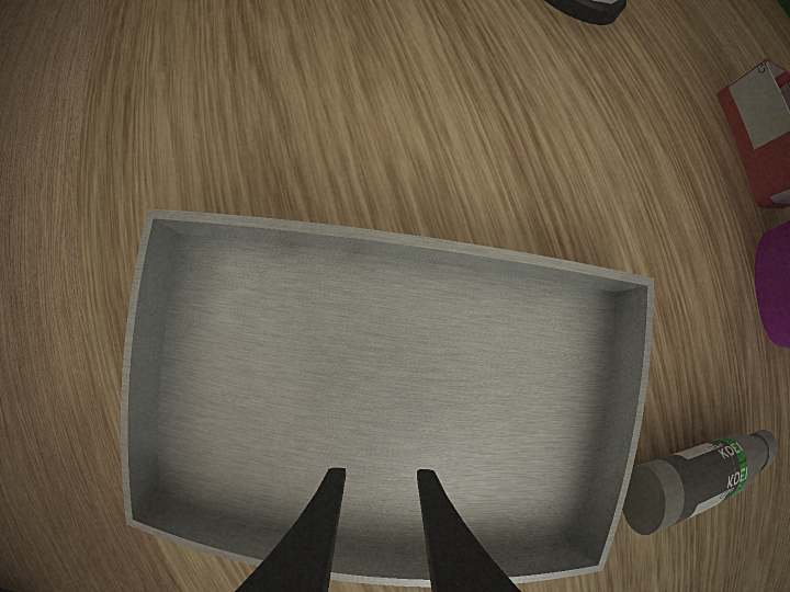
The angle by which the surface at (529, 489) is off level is 0 deg.
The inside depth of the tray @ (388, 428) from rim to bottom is 3cm.
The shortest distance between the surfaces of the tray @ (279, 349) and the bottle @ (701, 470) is 2cm.
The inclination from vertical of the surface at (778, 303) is 6 deg.
